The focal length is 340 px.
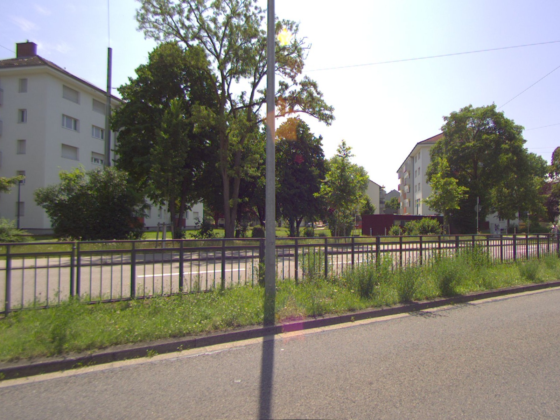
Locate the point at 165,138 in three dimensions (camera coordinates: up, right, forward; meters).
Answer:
(3.09, -5.12, 15.91)

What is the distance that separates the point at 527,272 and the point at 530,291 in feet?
4.87

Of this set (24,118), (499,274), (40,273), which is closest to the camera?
(499,274)

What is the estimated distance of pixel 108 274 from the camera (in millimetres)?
8831

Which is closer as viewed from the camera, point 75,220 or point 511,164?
point 75,220

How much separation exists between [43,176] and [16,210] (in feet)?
13.9

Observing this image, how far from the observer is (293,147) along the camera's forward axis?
97.5 ft

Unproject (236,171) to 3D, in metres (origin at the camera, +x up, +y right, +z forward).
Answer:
(2.39, -2.74, 22.43)

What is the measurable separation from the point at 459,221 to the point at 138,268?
33174 mm

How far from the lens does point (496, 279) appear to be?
6.98 metres

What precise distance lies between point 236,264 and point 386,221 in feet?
89.9

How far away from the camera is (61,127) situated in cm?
3325

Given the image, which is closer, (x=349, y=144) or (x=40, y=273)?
(x=40, y=273)

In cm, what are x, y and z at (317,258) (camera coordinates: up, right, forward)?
(-98, 81, 719)

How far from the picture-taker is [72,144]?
3492 cm

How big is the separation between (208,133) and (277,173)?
18.7ft

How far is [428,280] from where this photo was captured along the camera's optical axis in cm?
653

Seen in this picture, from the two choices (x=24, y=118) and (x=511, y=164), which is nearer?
(x=24, y=118)

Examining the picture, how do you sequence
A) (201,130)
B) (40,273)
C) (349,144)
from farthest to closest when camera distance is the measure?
(201,130), (349,144), (40,273)

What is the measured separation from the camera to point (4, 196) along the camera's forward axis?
3219 centimetres

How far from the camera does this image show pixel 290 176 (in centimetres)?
2688

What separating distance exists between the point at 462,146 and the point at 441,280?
32.5m

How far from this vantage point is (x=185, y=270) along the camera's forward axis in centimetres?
956
